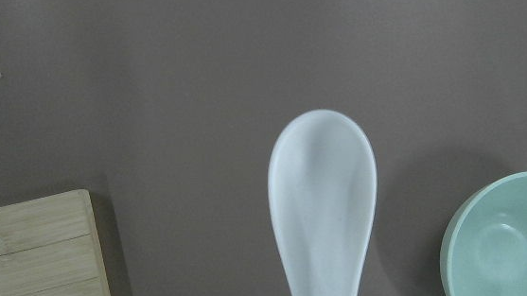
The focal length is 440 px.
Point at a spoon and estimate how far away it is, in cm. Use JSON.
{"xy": [313, 232], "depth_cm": 20.4}
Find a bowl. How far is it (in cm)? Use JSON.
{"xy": [519, 246], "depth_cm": 34.5}
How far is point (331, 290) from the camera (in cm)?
18.2
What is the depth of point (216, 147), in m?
0.343
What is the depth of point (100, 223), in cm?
33.0
